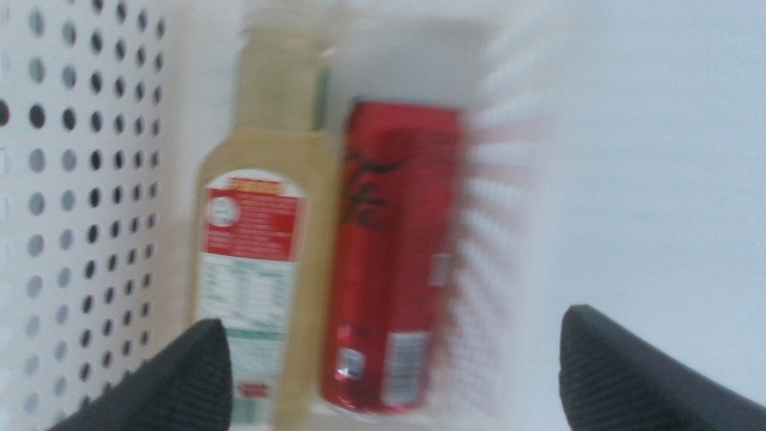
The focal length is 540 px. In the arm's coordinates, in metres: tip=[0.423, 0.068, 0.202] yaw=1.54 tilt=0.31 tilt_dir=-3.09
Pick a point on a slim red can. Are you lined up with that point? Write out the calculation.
Slim red can: pixel (395, 253)
Going straight down, the gripper lands at: (402, 269)
Gap right in the image: about -0.003 m
Gap up in the image: about 0.008 m
Image right, in the arm's axes = (cos(yaw), sin(yaw)) = (cos(1.54), sin(1.54)) = (0.031, 1.000)
Image up, in the arm's axes = (-sin(yaw), cos(yaw)) = (-1.000, 0.031)
Move = gap right * image right + gap up * image up = -0.003 * (0.031, 1.000) + 0.008 * (-1.000, 0.031) = (-0.008, -0.003) m
New position = tip + move = (0.423, 0.068) + (-0.008, -0.003) = (0.415, 0.065) m
Distance to move = sqrt((-0.008)^2 + (-0.003)^2) = 0.009 m
Lined up (within 0.02 m)? 0.009 < 0.02, so yes
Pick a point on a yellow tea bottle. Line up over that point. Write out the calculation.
Yellow tea bottle: pixel (257, 228)
Going straight down, the gripper lands at: (402, 269)
Gap right in the image: about -0.058 m
Gap up in the image: about 0.023 m
Image right, in the arm's axes = (cos(yaw), sin(yaw)) = (cos(1.54), sin(1.54)) = (0.031, 1.000)
Image up, in the arm's axes = (-sin(yaw), cos(yaw)) = (-1.000, 0.031)
Move = gap right * image right + gap up * image up = -0.058 * (0.031, 1.000) + 0.023 * (-1.000, 0.031) = (-0.025, -0.057) m
New position = tip + move = (0.423, 0.068) + (-0.025, -0.057) = (0.398, 0.011) m
Distance to move = sqrt((-0.025)^2 + (-0.057)^2) = 0.062 m
Lined up before the move (within 0.02 m)? 0.062 >= 0.02, so no
